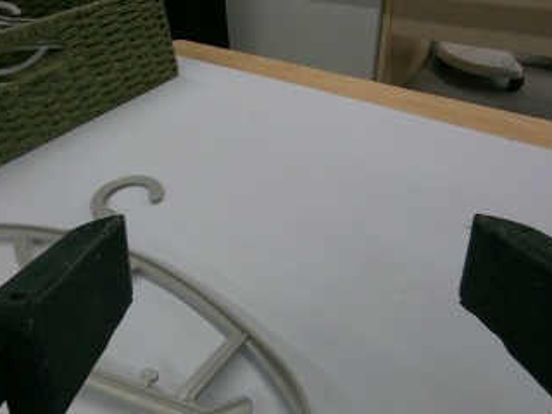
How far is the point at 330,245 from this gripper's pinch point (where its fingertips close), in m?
0.179

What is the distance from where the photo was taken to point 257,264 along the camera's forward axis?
0.907 ft

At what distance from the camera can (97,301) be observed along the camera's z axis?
0.075m

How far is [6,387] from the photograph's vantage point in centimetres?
5.9

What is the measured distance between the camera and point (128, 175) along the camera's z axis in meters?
0.367

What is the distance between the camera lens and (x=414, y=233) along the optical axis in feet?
0.952

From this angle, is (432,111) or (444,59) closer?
(432,111)

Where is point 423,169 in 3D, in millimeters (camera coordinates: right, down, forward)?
(133, -34, 345)

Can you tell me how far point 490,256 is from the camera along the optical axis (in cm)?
8.7

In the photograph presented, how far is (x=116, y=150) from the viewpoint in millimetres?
402

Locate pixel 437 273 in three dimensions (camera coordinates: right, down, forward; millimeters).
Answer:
(111, 46, 262)

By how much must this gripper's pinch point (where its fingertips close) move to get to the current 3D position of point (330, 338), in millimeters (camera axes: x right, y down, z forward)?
(29, 75, 118)

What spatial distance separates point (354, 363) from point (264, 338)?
2.17 inches

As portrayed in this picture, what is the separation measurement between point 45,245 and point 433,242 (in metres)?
0.306

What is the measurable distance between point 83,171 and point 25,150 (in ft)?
0.300

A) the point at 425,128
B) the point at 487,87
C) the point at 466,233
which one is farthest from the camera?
the point at 487,87

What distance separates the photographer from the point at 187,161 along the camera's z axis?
1.244ft

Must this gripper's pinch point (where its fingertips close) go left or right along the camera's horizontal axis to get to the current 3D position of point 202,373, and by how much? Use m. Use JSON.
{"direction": "left", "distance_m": 0.047}

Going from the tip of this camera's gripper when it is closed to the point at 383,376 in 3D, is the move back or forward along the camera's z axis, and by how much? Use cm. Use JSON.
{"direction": "forward", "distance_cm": 10.0}

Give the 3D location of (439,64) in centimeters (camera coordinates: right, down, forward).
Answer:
(79.9, -70.0, 186.5)

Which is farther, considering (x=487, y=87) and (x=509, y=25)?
(x=487, y=87)

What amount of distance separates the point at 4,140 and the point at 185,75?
0.251 metres

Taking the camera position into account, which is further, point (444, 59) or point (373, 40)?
point (444, 59)

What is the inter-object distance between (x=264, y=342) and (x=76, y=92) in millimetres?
376

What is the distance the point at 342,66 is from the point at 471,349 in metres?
1.485

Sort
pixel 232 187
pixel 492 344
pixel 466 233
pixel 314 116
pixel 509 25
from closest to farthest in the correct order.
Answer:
pixel 492 344, pixel 466 233, pixel 232 187, pixel 314 116, pixel 509 25

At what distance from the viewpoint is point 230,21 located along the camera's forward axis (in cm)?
169.8
